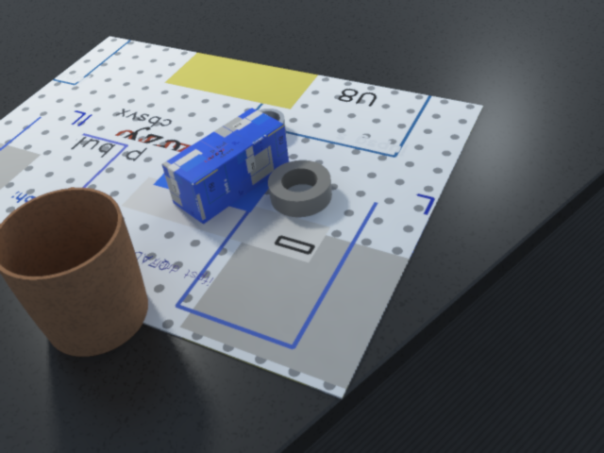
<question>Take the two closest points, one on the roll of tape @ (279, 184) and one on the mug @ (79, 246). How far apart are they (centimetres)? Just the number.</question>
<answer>13</answer>
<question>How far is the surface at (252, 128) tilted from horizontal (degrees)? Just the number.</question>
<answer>0</answer>
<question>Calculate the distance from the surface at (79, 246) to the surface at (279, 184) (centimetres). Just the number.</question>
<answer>17</answer>
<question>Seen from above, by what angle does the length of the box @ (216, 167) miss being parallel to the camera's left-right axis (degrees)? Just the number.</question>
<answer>46</answer>
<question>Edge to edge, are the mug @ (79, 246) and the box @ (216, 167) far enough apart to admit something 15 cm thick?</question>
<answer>No.</answer>
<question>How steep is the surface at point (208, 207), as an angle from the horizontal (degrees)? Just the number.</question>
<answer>90</answer>
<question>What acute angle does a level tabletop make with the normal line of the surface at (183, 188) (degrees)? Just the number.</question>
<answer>0</answer>
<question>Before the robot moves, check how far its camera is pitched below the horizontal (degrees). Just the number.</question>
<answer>44</answer>
